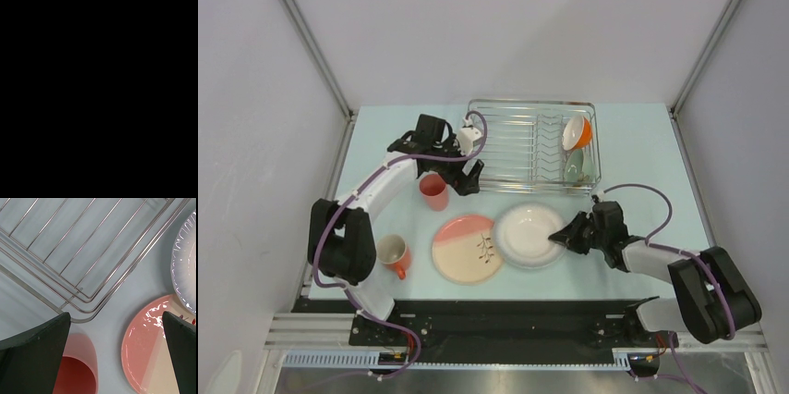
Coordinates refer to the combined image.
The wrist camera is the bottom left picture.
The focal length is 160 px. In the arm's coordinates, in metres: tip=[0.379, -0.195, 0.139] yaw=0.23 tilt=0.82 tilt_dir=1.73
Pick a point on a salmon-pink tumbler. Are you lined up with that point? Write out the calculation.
Salmon-pink tumbler: pixel (77, 374)
Where the gripper would land if lowered vertically: (110, 300)
Offset right in the image ≈ -0.052 m
Offset up in the image ≈ -0.107 m
Image right, in the arm's axes = (cos(yaw), sin(yaw)) = (cos(0.23), sin(0.23)) = (0.974, 0.228)
Image up, in the arm's axes = (-sin(yaw), cos(yaw)) = (-0.228, 0.974)
Move = offset right × image right + offset up × image up = -0.052 × (0.974, 0.228) + (-0.107) × (-0.228, 0.974) = (-0.026, -0.116) m
Goal = tip + move = (0.379, -0.195) + (-0.026, -0.116) = (0.353, -0.311) m
Length of the move = √((-0.026)² + (-0.116)²) = 0.119 m
Lined up (within 0.02 m)? 0.119 ≥ 0.02, so no
